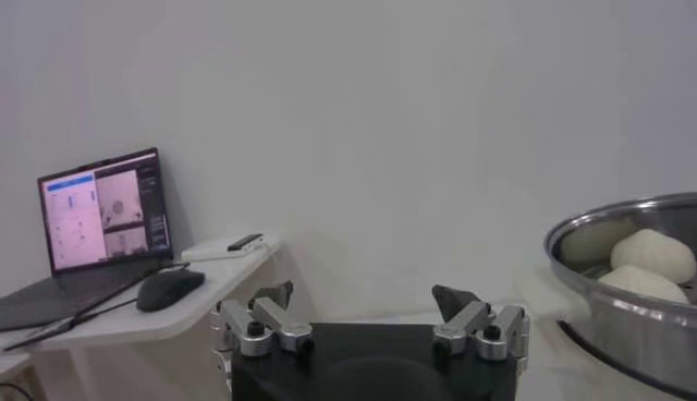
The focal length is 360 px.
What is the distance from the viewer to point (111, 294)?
0.636m

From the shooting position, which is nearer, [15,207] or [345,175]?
[345,175]

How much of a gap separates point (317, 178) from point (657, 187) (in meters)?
0.614

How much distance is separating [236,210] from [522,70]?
64.3cm

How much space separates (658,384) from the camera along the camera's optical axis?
0.878 feet

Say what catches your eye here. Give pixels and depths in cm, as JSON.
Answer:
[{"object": "laptop screen", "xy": [105, 214], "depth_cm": 86.9}]

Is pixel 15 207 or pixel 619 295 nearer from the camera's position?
pixel 619 295

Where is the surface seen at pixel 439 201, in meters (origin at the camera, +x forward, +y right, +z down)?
(0.705, 0.178, -0.010)

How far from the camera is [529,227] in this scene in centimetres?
67.2

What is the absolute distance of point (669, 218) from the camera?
0.433 metres

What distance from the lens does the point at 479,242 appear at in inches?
27.57

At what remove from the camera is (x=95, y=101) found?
2.853 ft

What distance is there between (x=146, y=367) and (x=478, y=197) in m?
0.946

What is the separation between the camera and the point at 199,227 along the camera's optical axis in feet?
2.803

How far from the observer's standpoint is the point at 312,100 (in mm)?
733

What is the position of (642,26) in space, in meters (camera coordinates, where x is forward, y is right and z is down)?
(0.564, 0.465, -0.284)

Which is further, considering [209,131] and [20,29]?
[20,29]

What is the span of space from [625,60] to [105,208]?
111.2 cm
